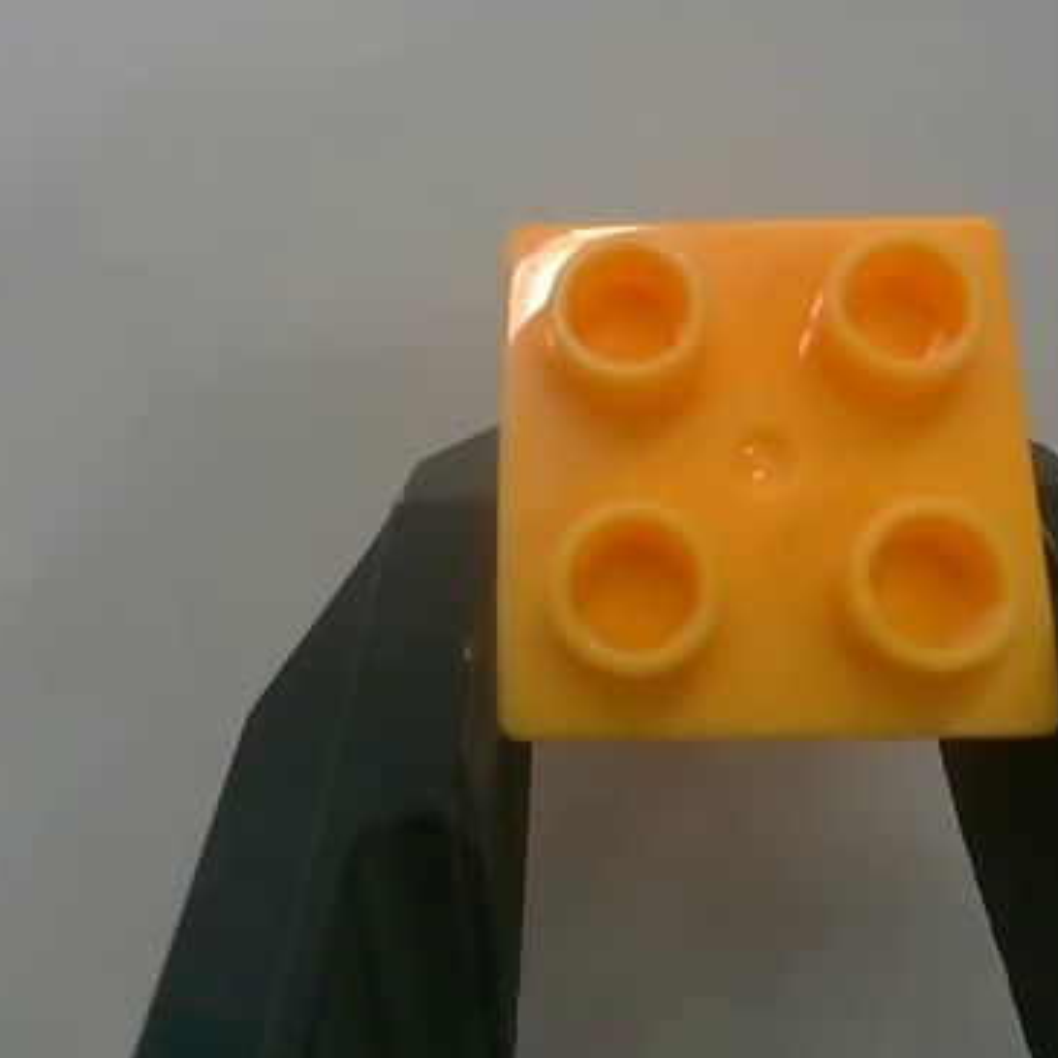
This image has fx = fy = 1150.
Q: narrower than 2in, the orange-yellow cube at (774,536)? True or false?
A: True
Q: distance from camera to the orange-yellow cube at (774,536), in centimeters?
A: 7.1cm
